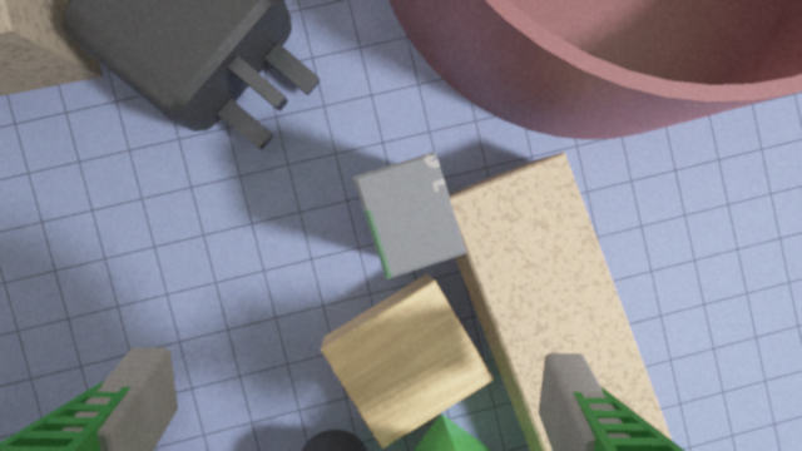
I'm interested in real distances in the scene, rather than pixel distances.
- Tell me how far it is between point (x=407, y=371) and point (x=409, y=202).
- 6.3 cm
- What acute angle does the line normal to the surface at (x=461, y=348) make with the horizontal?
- 90°
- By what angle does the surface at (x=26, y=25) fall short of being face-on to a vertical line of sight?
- 90°
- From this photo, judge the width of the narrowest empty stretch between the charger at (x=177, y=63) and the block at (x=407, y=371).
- 6.0 cm
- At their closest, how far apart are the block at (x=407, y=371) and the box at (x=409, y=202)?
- 1.0 cm
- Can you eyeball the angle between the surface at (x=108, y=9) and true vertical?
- 90°
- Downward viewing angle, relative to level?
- 86°
